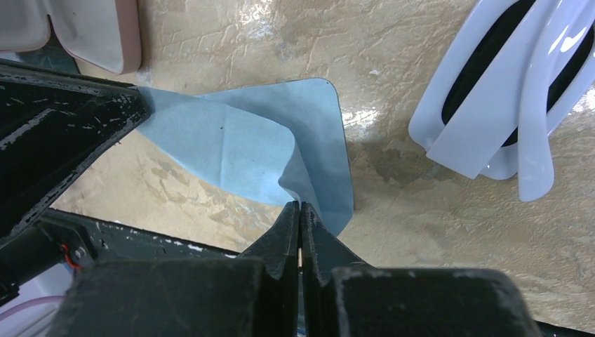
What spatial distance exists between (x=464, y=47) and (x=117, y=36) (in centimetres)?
18.4

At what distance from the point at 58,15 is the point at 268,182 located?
18.4 centimetres

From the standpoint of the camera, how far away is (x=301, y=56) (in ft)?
0.471

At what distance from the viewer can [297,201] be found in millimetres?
143

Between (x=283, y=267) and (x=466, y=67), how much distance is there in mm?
95

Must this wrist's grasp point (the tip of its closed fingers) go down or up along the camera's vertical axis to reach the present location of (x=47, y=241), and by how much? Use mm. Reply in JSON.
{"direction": "down", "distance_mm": 67}

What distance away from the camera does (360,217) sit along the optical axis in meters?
0.169

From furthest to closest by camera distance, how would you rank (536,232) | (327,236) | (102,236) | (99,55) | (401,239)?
(102,236)
(99,55)
(401,239)
(536,232)
(327,236)

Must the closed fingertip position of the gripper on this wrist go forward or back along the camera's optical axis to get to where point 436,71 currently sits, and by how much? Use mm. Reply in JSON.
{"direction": "back", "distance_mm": 34}

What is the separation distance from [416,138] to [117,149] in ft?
0.816

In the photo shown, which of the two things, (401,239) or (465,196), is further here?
(401,239)

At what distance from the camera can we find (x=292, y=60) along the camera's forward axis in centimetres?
14.7

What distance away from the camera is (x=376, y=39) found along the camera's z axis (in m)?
0.125

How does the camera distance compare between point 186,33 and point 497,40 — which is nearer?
point 497,40

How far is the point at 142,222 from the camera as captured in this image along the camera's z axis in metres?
0.301

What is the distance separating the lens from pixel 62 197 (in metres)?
0.375

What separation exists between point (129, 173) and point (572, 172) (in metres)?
0.300

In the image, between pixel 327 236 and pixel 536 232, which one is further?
pixel 536 232

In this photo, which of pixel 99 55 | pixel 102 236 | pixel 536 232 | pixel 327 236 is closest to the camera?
pixel 327 236

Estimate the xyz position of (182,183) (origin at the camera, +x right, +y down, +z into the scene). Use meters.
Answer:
(-0.094, 0.008, 0.237)

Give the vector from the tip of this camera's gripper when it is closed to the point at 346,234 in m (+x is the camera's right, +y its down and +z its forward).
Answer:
(0.028, 0.010, 0.031)

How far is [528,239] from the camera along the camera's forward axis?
0.131 m

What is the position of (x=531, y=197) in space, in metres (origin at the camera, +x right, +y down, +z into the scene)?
(0.079, 0.009, 0.104)

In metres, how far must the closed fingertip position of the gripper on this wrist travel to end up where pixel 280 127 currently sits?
0.050

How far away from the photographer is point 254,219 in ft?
0.703

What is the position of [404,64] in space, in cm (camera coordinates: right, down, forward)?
(4.1, -4.4, 12.4)

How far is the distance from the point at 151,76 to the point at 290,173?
0.403 ft
